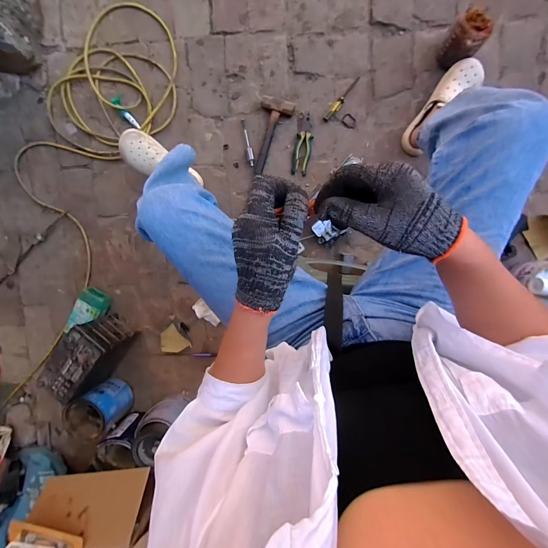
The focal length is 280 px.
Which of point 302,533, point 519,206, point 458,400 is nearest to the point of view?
point 302,533

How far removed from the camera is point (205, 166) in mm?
922

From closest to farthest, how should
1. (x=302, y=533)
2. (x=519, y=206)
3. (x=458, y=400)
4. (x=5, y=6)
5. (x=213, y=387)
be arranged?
(x=302, y=533) < (x=458, y=400) < (x=213, y=387) < (x=519, y=206) < (x=5, y=6)

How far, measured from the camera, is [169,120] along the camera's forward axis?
2.973ft

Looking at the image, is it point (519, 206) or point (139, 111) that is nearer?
point (519, 206)

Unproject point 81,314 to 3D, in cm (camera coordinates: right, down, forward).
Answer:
(-66.4, 13.8, 96.9)

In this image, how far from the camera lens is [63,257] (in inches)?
39.67

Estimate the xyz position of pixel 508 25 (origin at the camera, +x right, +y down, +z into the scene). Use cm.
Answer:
(66.4, -70.4, 79.7)

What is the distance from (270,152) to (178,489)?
876mm

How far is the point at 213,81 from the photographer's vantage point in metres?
0.88

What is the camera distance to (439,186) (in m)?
0.49

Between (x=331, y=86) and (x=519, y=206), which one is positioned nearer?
(x=519, y=206)

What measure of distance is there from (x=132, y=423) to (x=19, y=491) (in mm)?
519

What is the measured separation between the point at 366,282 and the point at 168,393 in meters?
0.89

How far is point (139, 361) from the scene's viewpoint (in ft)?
3.48

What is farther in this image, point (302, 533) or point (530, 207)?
point (530, 207)

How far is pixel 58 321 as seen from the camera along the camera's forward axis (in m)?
1.10

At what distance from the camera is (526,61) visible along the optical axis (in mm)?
807

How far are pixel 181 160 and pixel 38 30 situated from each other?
2.388ft

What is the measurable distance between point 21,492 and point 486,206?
1.66 meters

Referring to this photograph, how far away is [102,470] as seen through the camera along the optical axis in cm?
95.7

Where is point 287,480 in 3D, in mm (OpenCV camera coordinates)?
(11, 163, 222)

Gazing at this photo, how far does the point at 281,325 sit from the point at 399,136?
0.72 m
